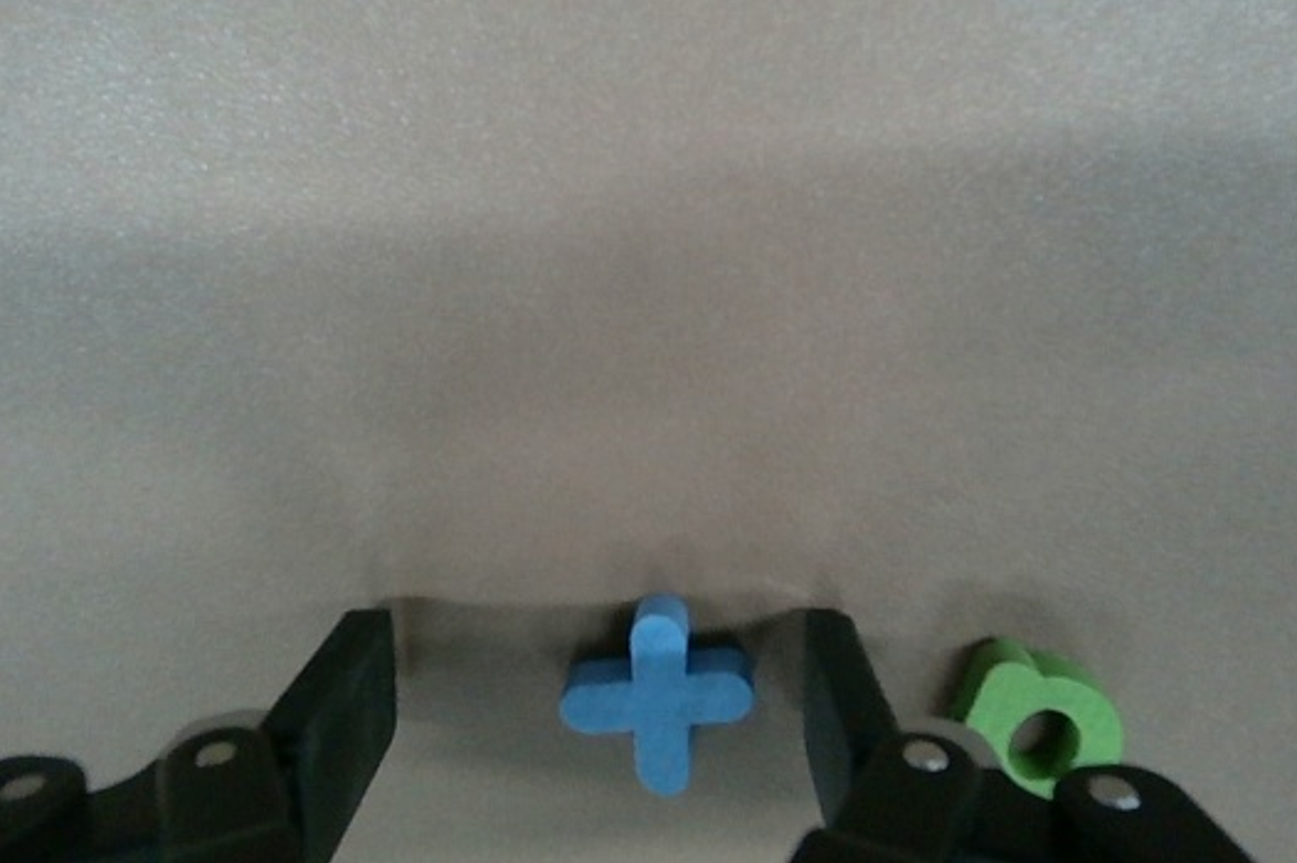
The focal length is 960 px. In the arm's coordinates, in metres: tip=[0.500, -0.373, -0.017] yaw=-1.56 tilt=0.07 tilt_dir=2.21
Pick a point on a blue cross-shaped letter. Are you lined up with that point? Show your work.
Blue cross-shaped letter: at (654, 694)
Where the gripper would land: (596, 687)
Offset right in the picture: about 0.011 m
Offset up in the picture: about 0.008 m
Picture right, in the arm's axes = (cos(yaw), sin(yaw)) = (cos(-1.56), sin(-1.56)) = (0.011, -1.000)
Picture up, in the arm's axes = (-sin(yaw), cos(yaw)) = (1.000, 0.011)
Move = offset right * picture right + offset up * picture up = 0.011 * (0.011, -1.000) + 0.008 * (1.000, 0.011) = (0.008, -0.011) m
Goal = tip + move = (0.500, -0.373) + (0.008, -0.011) = (0.508, -0.384) m
Distance to move = sqrt(0.008^2 + (-0.011)^2) = 0.014 m
Lined up (within 0.02 m)? 0.014 < 0.02, so yes
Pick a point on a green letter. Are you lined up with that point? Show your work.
Green letter: at (1039, 721)
Where the gripper would land: (596, 687)
Offset right in the picture: about 0.072 m
Offset up in the picture: about 0.000 m
Picture right, in the arm's axes = (cos(yaw), sin(yaw)) = (cos(-1.56), sin(-1.56)) = (0.011, -1.000)
Picture up, in the arm's axes = (-sin(yaw), cos(yaw)) = (1.000, 0.011)
Move = offset right * picture right + offset up * picture up = 0.072 * (0.011, -1.000) + 0.000 * (1.000, 0.011) = (0.001, -0.072) m
Goal = tip + move = (0.500, -0.373) + (0.001, -0.072) = (0.501, -0.445) m
Distance to move = sqrt(0.001^2 + (-0.072)^2) = 0.072 m
Lined up (within 0.02 m)? 0.072 >= 0.02, so no
